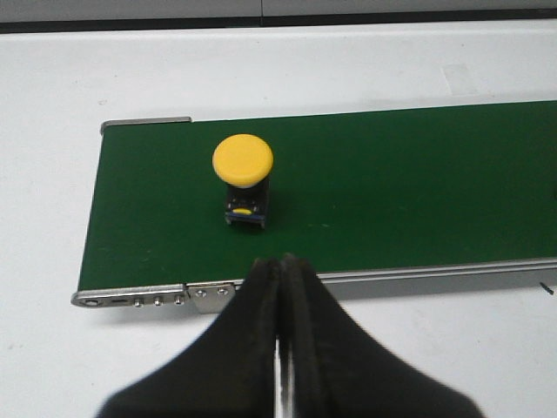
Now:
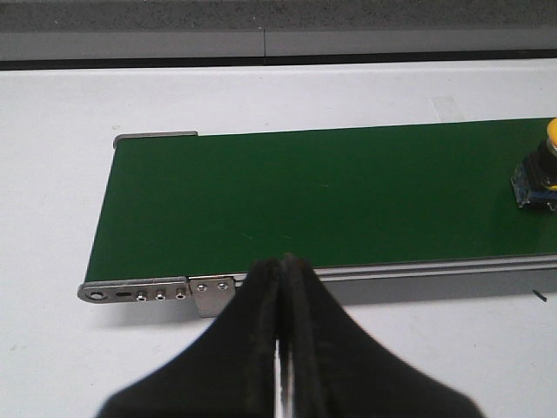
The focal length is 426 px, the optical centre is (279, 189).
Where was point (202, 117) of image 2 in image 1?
[195, 90]
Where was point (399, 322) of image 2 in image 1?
[401, 317]
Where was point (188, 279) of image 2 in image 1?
[186, 286]
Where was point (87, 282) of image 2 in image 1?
[80, 291]
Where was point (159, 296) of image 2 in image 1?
[157, 303]
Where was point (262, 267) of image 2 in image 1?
on the gripper
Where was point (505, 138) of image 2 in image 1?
[521, 122]
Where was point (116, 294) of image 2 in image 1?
[111, 301]
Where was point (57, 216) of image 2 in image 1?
[47, 204]
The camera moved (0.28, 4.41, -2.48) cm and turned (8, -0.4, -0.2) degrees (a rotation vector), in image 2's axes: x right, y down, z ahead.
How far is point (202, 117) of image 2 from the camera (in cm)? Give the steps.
Same point in image 1: (195, 90)
Lens distortion: small
Without the rotation = (195, 90) rotated by (-8, 0.4, 0.2) degrees = (200, 151)
Parallax in y = 151 - 117 = 34 px
Pixels from centre = 151 - 189 = -38 px
Depth = (focal length * move down - pixels from centre * move ahead) / parallax = (426 * 4.41 - (-38) * (-2.48)) / 34 = (1878.66 - 94.24) / 34 = 1784.42 / 34 = 52.5 cm
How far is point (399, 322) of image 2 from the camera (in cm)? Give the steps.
Same point in image 1: (401, 317)
Lens distortion: small
Without the rotation = (401, 317) rotated by (-8, 0.4, 0.2) degrees = (410, 386)
Parallax in y = 386 - 322 = 64 px
Pixels from centre = 386 - 189 = 197 px
Depth = (focal length * move down - pixels from centre * move ahead) / parallax = (426 * 4.41 - 197 * (-2.48)) / 64 = (1878.66 - (-488.56)) / 64 = 2367.22 / 64 = 37.0 cm
